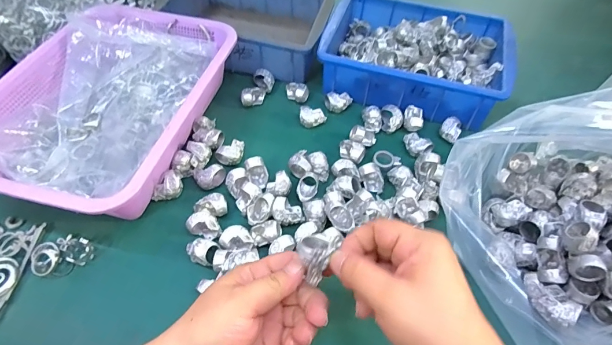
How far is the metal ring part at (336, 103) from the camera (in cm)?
49.2
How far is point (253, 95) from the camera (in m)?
0.49
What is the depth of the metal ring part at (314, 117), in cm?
47.1
